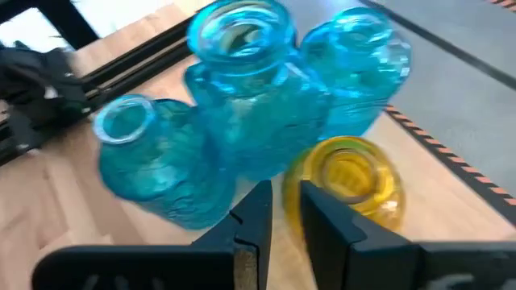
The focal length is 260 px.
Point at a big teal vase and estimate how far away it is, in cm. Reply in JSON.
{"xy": [260, 97], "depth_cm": 12.8}
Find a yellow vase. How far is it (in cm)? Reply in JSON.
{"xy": [344, 165], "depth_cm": 13.5}
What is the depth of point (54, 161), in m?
0.424
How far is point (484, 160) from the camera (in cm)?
119.3
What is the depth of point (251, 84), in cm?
12.2
